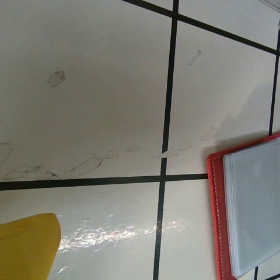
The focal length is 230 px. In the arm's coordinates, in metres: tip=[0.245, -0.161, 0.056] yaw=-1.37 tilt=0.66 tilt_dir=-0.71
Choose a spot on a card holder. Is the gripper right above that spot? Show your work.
Card holder: pixel (275, 199)
Going straight down, the gripper lands at: (129, 194)
Gap right in the image ≈ 0.120 m
Gap up in the image ≈ -0.020 m
Image right, in the arm's axes = (cos(yaw), sin(yaw)) = (cos(-1.37), sin(-1.37)) = (0.199, -0.980)
Image up, in the arm's axes = (-sin(yaw), cos(yaw)) = (0.980, 0.199)
Move = gap right × image right + gap up × image up = 0.120 × (0.199, -0.980) + (-0.020) × (0.980, 0.199) = (0.004, -0.122) m
New position = tip + move = (0.245, -0.161) + (0.004, -0.122) = (0.249, -0.283) m
Distance to move = √(0.004² + (-0.122)²) = 0.122 m
Lined up (within 0.02 m)? 0.122 ≥ 0.02, so no
